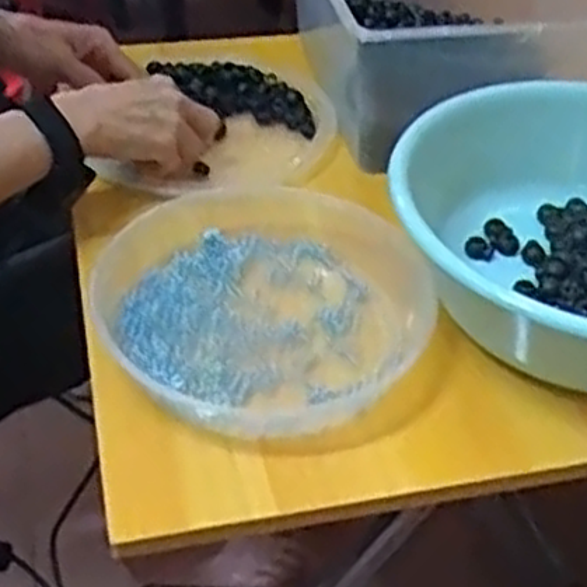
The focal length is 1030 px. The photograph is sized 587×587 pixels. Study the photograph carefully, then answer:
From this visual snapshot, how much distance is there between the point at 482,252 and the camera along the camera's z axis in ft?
2.477

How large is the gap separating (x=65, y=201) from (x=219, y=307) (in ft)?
0.475

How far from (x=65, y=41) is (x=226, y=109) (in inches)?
6.81

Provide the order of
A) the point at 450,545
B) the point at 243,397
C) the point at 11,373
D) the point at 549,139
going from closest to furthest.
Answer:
the point at 243,397
the point at 549,139
the point at 11,373
the point at 450,545

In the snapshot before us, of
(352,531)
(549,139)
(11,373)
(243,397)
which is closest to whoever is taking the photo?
(243,397)

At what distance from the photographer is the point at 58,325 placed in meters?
0.805

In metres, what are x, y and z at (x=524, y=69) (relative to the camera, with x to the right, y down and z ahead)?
(0.175, -0.170, 0.763)

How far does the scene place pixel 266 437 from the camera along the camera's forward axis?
62.5cm

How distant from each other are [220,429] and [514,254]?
0.260 meters

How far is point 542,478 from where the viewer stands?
62.7 cm

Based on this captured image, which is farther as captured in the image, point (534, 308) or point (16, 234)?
point (16, 234)

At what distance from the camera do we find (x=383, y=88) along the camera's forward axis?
75.3 centimetres

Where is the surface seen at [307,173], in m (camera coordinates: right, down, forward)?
(0.012, -0.100, 0.847)

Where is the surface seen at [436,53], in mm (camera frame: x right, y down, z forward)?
(105, -176, 743)

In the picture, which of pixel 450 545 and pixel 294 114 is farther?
pixel 450 545

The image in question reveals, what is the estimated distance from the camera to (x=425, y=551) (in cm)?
111.4

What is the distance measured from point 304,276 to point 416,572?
504 mm

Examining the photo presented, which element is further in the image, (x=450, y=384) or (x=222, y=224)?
(x=222, y=224)

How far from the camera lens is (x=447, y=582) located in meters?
1.103

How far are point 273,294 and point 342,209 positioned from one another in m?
0.115

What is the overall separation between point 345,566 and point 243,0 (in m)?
1.056

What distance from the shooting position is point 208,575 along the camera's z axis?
39.91 inches

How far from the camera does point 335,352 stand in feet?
2.241
